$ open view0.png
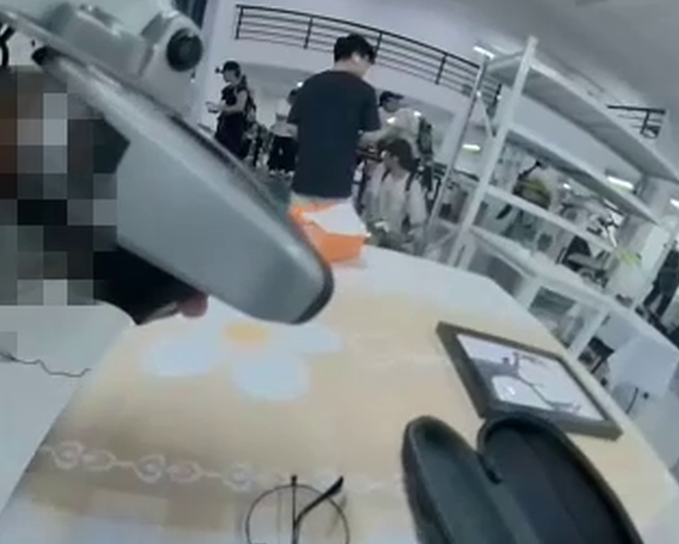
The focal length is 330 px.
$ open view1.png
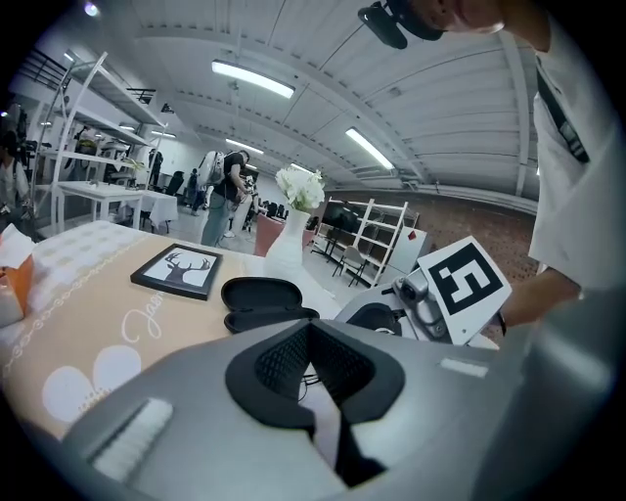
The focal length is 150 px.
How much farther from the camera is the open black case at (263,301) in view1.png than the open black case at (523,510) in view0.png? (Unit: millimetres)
121
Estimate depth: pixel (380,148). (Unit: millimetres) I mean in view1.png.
2595
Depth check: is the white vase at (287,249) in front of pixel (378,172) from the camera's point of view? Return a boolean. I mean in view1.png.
true
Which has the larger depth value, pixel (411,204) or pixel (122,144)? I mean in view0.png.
pixel (411,204)
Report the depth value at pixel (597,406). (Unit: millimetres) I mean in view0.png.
317
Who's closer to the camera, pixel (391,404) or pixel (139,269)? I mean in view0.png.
pixel (139,269)
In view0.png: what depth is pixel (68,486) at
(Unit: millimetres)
113
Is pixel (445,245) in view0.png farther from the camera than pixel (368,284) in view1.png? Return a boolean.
false
